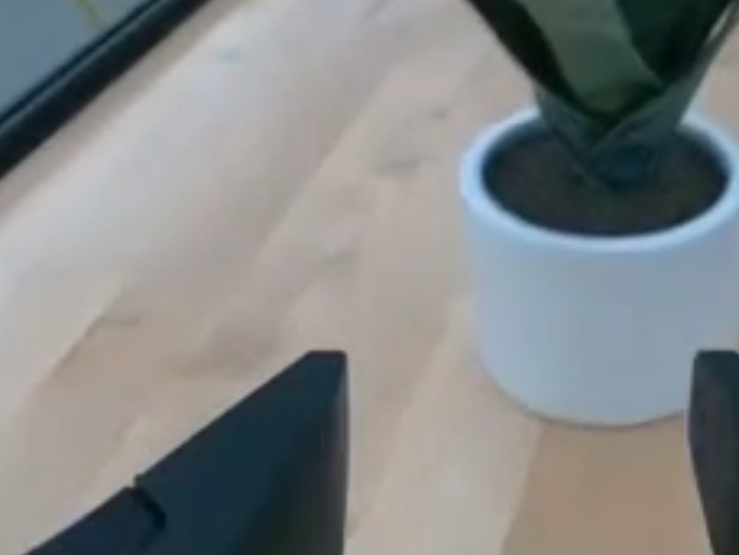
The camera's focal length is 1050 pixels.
camera-to-pixel <374, 550> distance (centimeters) = 32.5
point-to-point distance pixel <105, 540>–pixel <572, 66> (centimeters) = 24.4
depth order pixel <572, 66> vs pixel <348, 245> - farther = pixel <348, 245>
pixel <468, 465> depth from viewpoint (centimeters) = 34.5
less depth (pixel <312, 86> vs pixel <724, 485>) = pixel <724, 485>
spatial distance pixel <374, 550> to pixel <348, 245> (centimeters) = 16.2
